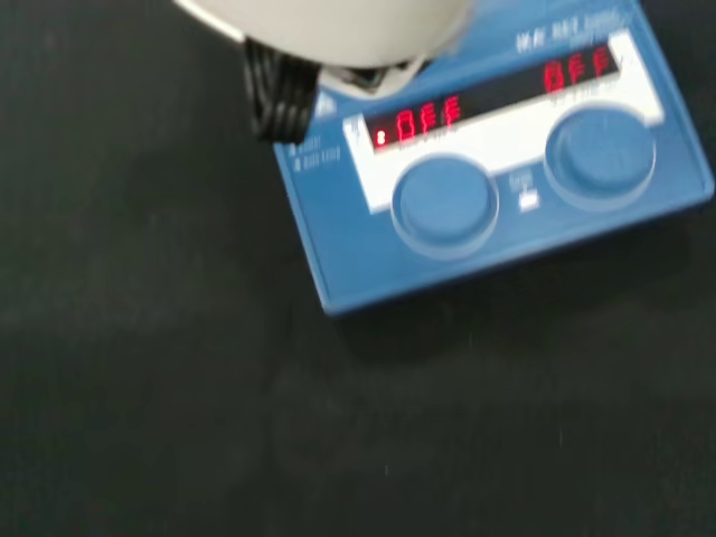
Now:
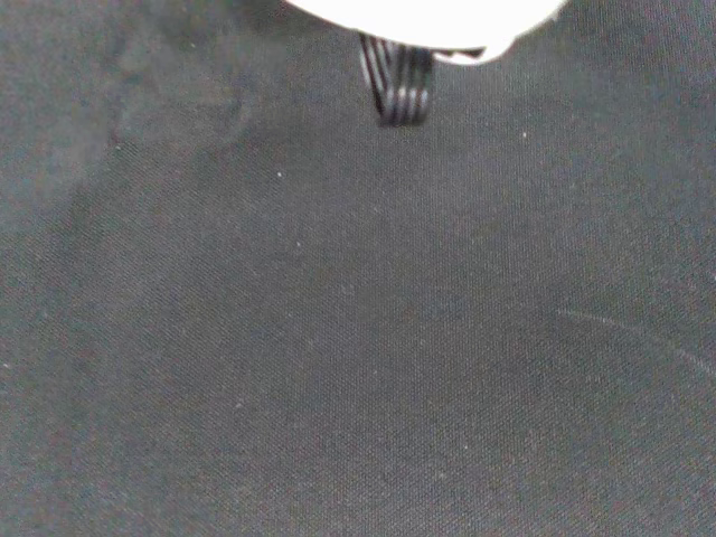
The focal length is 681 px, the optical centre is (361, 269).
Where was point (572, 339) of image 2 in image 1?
out of view
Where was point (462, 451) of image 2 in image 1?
out of view
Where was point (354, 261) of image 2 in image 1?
out of view
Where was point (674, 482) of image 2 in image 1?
out of view
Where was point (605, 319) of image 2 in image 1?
out of view
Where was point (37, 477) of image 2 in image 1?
out of view
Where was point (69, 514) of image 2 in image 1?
out of view
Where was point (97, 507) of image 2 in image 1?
out of view
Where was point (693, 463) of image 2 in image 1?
out of view
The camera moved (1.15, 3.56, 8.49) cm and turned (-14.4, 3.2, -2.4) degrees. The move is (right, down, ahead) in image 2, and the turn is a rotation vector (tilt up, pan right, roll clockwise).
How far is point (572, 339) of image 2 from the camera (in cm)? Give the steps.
Match in image 1: out of view, so can't triangulate
Estimated depth ≈ 16.5 cm
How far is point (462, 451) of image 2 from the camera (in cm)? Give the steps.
Match in image 1: out of view, so can't triangulate
Estimated depth ≈ 16.1 cm
